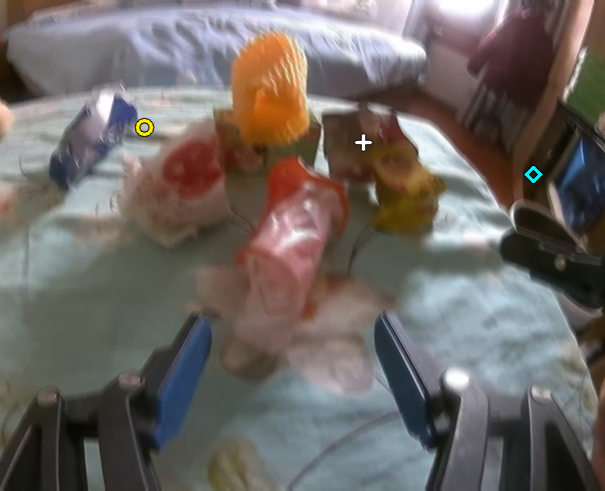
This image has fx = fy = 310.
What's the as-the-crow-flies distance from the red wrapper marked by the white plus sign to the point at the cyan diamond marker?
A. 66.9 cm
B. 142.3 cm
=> B. 142.3 cm
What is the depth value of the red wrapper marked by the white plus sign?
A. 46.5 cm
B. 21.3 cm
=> B. 21.3 cm
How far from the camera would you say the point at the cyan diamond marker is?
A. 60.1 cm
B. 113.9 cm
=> B. 113.9 cm
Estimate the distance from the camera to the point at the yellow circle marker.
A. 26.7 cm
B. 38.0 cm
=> A. 26.7 cm
